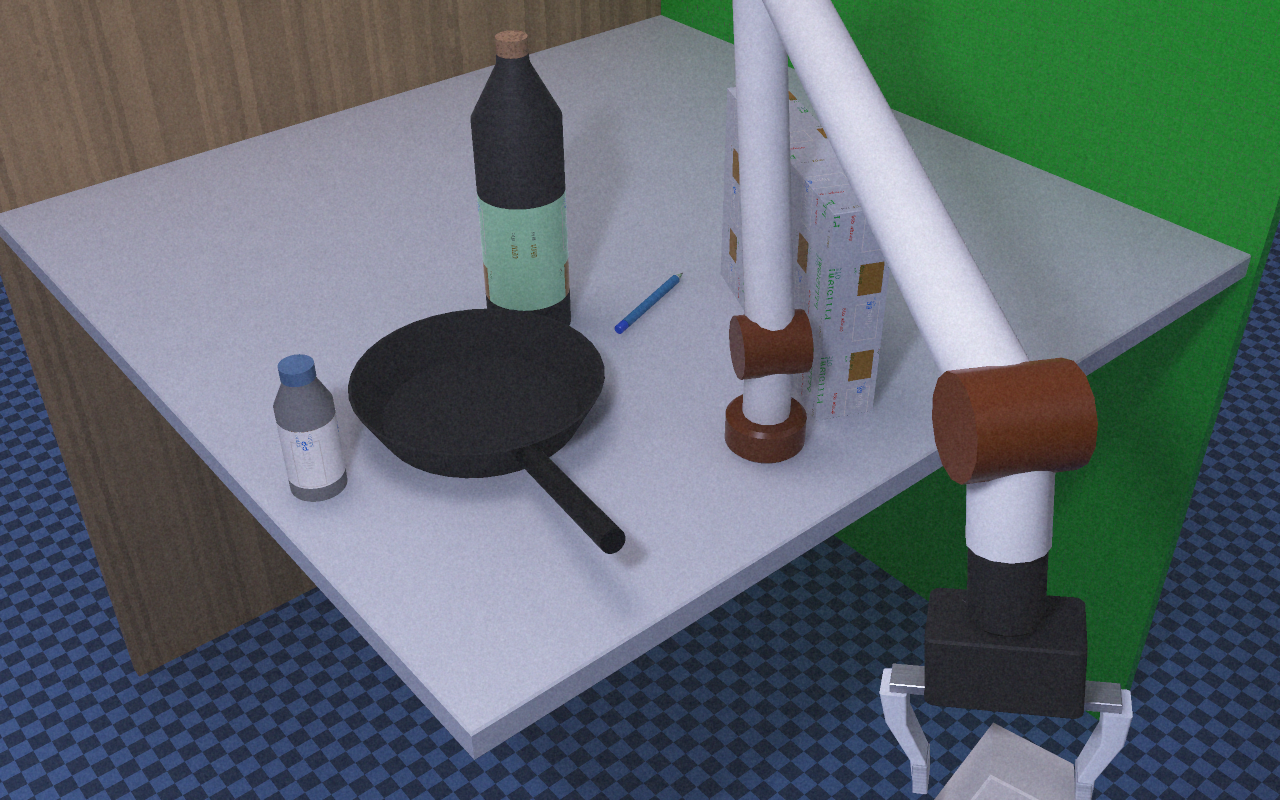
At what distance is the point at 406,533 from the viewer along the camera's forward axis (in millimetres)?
1115

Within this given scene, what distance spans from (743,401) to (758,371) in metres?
0.060

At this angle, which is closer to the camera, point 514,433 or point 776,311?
point 776,311

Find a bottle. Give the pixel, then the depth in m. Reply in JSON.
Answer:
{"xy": [521, 186], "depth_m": 1.246}

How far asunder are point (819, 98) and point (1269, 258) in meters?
2.644

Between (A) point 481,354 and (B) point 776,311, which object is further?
(A) point 481,354

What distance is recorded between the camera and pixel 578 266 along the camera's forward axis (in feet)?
4.851

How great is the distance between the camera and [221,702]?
2.015m

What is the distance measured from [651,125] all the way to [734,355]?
0.715m

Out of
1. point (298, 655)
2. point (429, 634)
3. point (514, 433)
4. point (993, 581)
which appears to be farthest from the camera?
point (298, 655)

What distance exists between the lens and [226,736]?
1962 mm

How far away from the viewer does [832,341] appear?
1.190 m

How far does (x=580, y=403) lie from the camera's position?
1250 mm

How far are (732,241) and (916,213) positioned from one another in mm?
666

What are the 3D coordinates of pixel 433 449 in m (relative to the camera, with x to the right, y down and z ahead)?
(-0.190, 0.046, 1.202)

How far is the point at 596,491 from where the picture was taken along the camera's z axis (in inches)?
45.60

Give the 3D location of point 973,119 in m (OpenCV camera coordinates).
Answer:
(0.441, -0.371, 1.725)

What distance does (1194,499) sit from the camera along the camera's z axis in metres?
2.392
